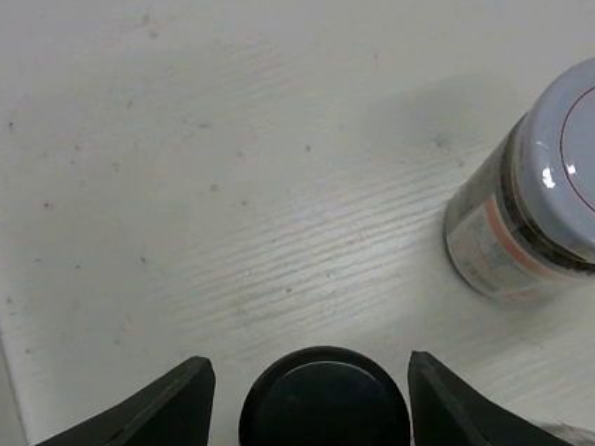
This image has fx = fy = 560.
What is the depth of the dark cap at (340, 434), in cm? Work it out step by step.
Actual size: about 3.9 cm
Edge pixels: (240, 434), (409, 434)
Size in pixels = 409 - 240 = 169 px
Depth = focal length * actual size / size in pixels = 560 * 3.9 / 169 = 12.9 cm
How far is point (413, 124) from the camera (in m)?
0.253
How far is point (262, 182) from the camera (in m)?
0.245
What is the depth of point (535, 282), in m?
0.195
